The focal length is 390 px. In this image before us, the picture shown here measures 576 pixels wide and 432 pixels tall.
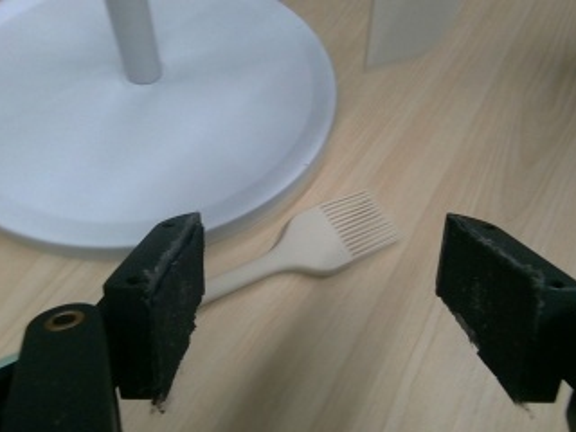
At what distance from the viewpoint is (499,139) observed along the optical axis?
0.736ft

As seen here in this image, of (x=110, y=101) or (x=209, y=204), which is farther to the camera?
(x=110, y=101)

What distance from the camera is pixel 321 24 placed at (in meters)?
0.270

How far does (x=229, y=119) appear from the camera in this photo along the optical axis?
0.654 feet

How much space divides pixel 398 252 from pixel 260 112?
0.100m

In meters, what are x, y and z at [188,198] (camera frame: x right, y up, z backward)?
(-0.044, 0.008, -0.172)

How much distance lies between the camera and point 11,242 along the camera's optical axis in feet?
0.538

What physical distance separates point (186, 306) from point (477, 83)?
0.243 m

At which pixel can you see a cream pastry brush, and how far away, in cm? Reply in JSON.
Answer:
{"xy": [315, 247], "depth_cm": 16.8}

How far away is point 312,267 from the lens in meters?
0.165

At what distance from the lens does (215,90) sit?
8.24 inches

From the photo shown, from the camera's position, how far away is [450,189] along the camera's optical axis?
20.2 cm

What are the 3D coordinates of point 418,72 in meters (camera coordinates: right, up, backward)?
(0.084, 0.092, -0.250)

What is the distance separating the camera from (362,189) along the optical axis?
0.641 feet

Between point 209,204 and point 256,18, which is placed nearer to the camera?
point 209,204

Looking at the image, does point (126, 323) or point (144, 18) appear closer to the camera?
point (126, 323)

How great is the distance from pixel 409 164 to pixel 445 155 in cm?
2.3

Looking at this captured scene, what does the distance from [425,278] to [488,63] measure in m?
0.173
